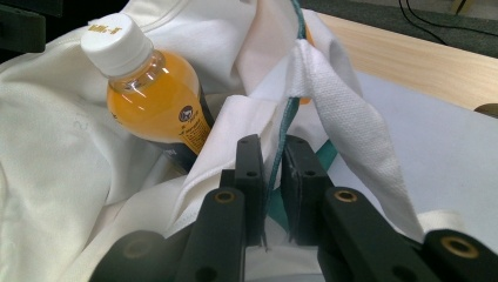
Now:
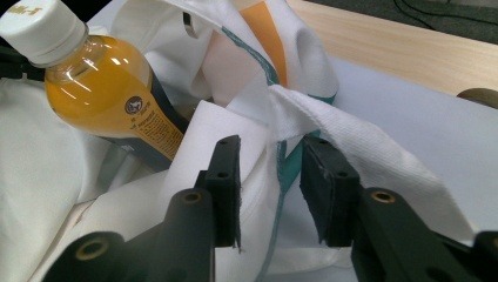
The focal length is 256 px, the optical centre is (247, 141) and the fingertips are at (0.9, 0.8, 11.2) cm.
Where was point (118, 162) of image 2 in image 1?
[150, 164]
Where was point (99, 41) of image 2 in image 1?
[160, 56]
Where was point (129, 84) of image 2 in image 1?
[184, 94]
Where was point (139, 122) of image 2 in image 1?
[187, 129]
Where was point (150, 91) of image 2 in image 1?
[199, 100]
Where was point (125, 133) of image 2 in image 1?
[173, 138]
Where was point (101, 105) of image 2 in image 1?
[159, 113]
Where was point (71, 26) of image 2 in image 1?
[142, 44]
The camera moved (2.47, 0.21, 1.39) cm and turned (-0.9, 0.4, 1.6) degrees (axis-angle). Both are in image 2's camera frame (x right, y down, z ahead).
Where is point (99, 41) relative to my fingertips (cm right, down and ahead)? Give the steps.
In image 1: (160, 56)
Lens distortion: small
Corrected for the turn = (160, 56) rotated by (0.9, -0.4, -1.6) degrees = (155, 54)
Parallax in x = 155 - 99 = 56 px
Pixels from centre = 155 - 247 = -92 px
Depth = (focal length × move right - pixels from centre × move ahead) / parallax = (256 × 2.47 - (-92) × 1.39) / 56 = (632.32 - (-127.88)) / 56 = 760.2 / 56 = 13.6 cm
Right of the camera ≈ -8.0 cm
Down from the camera ≈ -5.4 cm
From the fingertips = (right, down, depth) - fingertips = (-8.0, -5.4, 13.6) - (0.9, 0.8, 11.2) = (-8.9, -6.2, 2.4) cm
Is that point where the fingertips would close? no
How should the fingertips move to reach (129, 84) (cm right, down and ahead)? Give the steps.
In image 1: (184, 94)
Lens distortion: small
Corrected for the turn = (184, 94) rotated by (0.9, -0.4, -1.6) degrees = (181, 92)
Parallax in x = 181 - 129 = 52 px
Pixels from centre = 181 - 247 = -66 px
Depth = (focal length × move right - pixels from centre × move ahead) / parallax = (256 × 2.47 - (-66) × 1.39) / 52 = (632.32 - (-91.74)) / 52 = 724.06 / 52 = 13.9 cm
Right of the camera = (x - centre x) × depth / focal length = (129 - 247) × 13.9 / 256 = -6.4 cm
Down from the camera = (y - centre y) × depth / focal length = (84 - 141) × 13.9 / 256 = -3.1 cm
From the fingertips = (right, down, depth) - fingertips = (-6.4, -3.1, 13.9) - (0.9, 0.8, 11.2) = (-7.3, -3.9, 2.7) cm
Is that point where the fingertips would close? no
